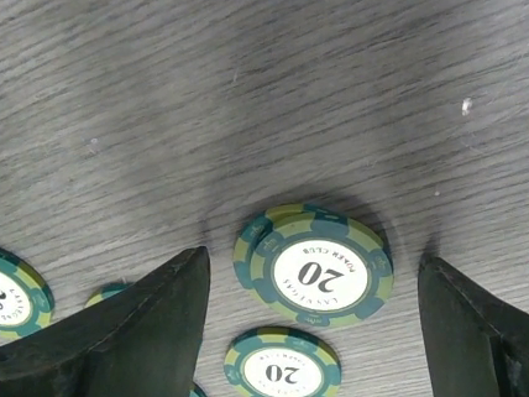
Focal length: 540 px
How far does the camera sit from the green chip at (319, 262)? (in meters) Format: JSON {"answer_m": 0.148}
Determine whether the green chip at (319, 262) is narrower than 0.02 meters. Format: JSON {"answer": false}
